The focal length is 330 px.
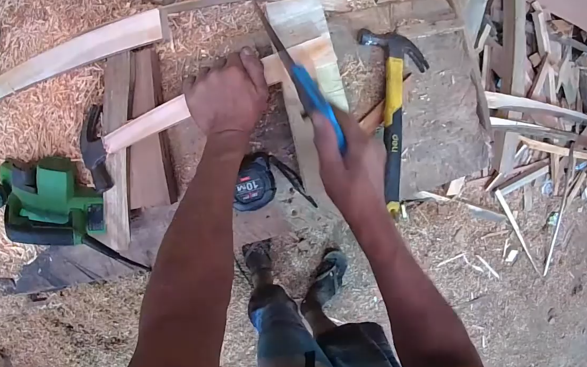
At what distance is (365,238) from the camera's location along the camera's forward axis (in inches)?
14.64

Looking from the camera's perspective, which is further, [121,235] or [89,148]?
[121,235]

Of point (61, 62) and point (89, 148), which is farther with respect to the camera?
point (89, 148)

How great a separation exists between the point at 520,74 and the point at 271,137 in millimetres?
871

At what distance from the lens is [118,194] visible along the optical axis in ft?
1.534

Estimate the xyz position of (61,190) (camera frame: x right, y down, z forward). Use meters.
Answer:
(-0.364, 0.017, 0.416)

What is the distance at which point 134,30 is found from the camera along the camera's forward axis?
37.4 cm

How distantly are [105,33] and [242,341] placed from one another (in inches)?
49.51

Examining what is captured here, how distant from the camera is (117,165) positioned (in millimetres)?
463

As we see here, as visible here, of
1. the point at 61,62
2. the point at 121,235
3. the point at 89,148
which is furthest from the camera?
the point at 121,235

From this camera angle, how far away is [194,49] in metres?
0.509

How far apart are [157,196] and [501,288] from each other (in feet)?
5.216

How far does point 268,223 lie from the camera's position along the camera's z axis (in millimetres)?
550

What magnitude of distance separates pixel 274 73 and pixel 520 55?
0.845 metres

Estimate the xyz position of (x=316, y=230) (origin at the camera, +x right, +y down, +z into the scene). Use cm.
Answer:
(9.0, 18.7, 128.1)

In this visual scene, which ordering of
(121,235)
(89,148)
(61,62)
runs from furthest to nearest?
(121,235)
(89,148)
(61,62)

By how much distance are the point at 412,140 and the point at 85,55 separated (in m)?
0.565

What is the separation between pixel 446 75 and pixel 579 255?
5.740ft

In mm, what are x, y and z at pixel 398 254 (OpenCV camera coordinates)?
(123, 85, 365)

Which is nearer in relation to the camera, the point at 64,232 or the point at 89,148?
the point at 64,232

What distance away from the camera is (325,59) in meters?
0.463

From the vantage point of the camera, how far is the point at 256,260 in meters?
1.247

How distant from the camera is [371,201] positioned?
36.5 cm
